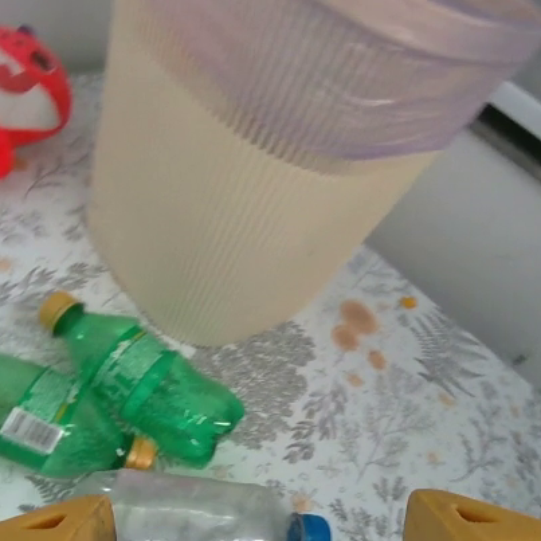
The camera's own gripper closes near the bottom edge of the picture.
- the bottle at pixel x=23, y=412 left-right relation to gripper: Left.
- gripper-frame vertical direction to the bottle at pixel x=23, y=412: Down.
